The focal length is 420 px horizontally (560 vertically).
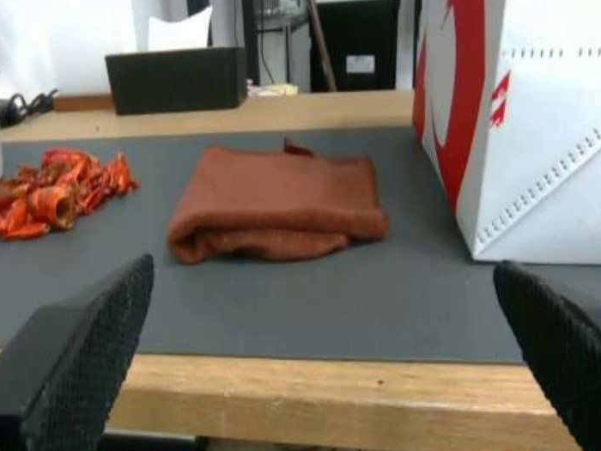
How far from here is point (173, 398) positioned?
210mm

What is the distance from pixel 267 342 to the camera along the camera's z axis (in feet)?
0.765

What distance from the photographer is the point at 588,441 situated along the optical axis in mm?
90

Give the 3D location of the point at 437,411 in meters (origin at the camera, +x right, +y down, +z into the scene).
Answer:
(0.063, 0.065, 0.194)

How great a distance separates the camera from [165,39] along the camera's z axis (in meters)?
0.826

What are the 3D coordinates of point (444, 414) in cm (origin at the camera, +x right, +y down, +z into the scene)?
(6.6, 6.6, 19.4)

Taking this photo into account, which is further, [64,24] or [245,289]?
[64,24]

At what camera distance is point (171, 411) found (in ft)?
0.698

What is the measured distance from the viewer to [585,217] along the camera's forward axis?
10.71 inches

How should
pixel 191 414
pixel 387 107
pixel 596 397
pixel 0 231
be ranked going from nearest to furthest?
pixel 596 397 < pixel 191 414 < pixel 0 231 < pixel 387 107

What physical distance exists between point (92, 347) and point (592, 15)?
27.4 centimetres

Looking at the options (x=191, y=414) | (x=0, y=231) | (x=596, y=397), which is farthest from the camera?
(x=0, y=231)

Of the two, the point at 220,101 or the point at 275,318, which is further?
the point at 220,101

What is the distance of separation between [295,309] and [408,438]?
8.7 centimetres

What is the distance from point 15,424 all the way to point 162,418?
0.162m

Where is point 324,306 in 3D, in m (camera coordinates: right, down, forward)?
(0.014, 0.037, 0.258)

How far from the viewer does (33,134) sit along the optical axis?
0.682 m

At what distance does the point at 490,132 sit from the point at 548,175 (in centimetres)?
4.2

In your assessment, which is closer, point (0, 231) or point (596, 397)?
point (596, 397)

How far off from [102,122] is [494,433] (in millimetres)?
717

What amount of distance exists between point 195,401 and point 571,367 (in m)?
0.167

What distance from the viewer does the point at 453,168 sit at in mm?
332

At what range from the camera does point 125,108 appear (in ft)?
2.503
